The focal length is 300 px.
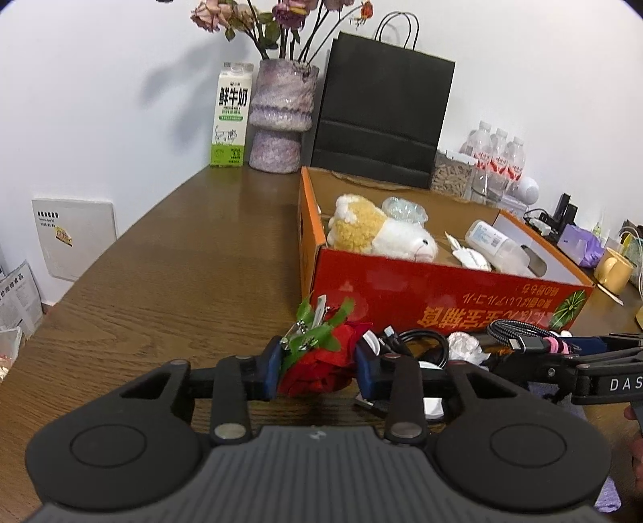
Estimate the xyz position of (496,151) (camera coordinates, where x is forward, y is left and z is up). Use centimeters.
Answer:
(64.5, -46.7, 31.0)

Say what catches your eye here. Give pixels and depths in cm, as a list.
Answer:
- table (169, 282): 24.5 cm

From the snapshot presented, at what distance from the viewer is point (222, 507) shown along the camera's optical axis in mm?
36

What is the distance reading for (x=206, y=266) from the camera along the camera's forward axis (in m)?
0.275

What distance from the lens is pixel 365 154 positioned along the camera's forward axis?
58.5 cm

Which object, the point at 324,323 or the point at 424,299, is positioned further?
the point at 424,299

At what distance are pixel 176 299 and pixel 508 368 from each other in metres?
0.247

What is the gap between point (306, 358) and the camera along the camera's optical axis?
0.128 meters

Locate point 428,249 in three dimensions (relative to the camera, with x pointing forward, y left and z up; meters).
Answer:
(0.295, -0.112, 0.021)

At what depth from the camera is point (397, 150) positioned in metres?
0.579

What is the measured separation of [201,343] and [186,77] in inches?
27.19

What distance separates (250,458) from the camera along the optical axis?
5.0 centimetres

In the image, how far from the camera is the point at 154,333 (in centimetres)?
19.2

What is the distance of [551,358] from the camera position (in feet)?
0.450

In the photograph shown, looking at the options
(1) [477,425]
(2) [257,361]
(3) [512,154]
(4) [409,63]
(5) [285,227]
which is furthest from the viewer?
(3) [512,154]

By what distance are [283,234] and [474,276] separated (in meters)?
0.228

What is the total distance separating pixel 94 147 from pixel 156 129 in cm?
23.4
